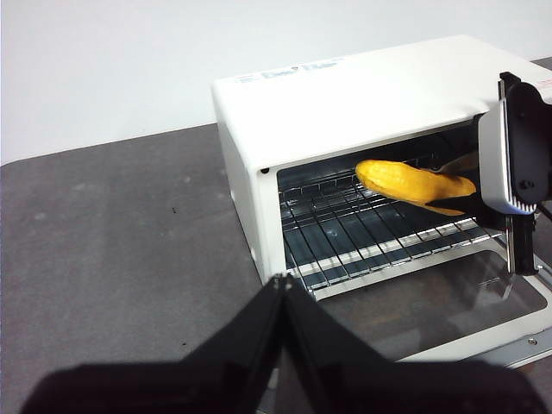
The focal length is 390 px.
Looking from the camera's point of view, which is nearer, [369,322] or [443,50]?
[369,322]

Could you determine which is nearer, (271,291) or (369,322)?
(271,291)

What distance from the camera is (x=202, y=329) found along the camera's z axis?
0.442m

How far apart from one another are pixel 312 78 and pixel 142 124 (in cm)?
46.4

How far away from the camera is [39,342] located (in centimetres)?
44.4

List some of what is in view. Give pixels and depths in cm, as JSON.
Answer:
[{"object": "tabletop", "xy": [112, 224], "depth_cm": 59.6}]

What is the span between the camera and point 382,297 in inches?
17.98

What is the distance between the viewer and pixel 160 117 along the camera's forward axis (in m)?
0.796

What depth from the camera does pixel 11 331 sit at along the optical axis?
459 millimetres

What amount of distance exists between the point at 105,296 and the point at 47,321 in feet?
0.221

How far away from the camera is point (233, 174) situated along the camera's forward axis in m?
0.477

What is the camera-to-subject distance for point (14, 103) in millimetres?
707

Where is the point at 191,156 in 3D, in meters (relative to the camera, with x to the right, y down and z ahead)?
(-0.169, -0.095, 0.731)

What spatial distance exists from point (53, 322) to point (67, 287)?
5.2cm

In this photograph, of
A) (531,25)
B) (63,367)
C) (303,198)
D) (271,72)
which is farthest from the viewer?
(531,25)

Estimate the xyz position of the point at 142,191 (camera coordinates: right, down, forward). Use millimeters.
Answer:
(-235, -28, 659)

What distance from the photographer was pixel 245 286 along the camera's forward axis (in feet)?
1.586

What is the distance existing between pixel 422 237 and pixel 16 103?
2.373 ft
